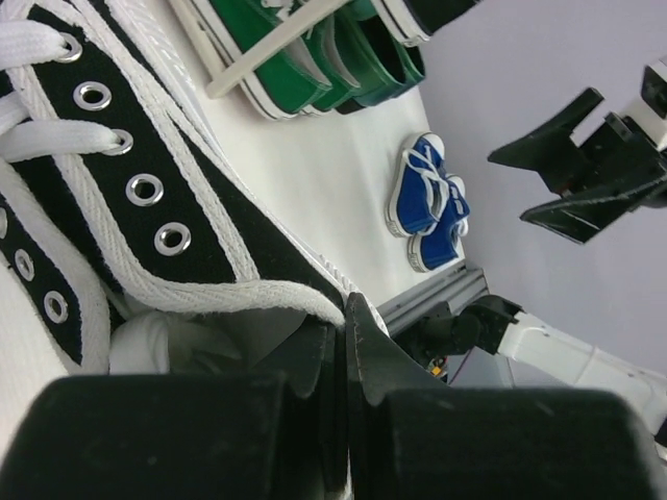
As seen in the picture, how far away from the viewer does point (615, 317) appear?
2.526 ft

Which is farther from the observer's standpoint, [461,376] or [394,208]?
[461,376]

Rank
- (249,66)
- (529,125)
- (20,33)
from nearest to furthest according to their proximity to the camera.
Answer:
(20,33) → (249,66) → (529,125)

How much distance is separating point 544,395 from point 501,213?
2.911 feet

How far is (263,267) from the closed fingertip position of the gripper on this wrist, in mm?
50

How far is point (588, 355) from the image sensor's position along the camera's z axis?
0.51 meters

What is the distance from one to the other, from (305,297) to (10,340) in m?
0.28

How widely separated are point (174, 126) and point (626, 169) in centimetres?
42.8

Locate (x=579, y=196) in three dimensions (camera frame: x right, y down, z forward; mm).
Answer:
(228, -51, 381)

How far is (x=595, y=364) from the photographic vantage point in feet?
1.66

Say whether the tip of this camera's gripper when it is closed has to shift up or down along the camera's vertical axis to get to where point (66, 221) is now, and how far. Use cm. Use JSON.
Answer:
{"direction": "up", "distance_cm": 2.7}

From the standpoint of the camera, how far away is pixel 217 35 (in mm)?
414

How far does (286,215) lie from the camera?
1.636 feet

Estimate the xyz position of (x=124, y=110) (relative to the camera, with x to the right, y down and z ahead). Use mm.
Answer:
(-59, -38, 110)

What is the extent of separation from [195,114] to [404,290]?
0.58 metres

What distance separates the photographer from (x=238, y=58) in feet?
1.38

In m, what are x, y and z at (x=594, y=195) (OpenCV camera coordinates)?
(0.239, -0.052, 0.377)

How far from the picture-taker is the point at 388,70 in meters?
0.59

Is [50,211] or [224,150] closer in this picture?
[50,211]

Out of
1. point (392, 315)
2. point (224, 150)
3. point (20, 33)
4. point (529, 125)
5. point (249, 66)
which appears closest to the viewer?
point (20, 33)

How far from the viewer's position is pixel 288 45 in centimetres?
42.5

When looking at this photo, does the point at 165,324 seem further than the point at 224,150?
No

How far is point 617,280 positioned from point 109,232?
0.88m

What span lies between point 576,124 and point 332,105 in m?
0.28

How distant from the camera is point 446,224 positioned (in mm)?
682

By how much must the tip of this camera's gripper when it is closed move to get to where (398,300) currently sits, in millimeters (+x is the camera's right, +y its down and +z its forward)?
(94, 60, 501)

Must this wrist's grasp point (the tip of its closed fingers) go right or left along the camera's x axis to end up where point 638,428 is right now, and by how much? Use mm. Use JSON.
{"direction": "right", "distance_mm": 23}
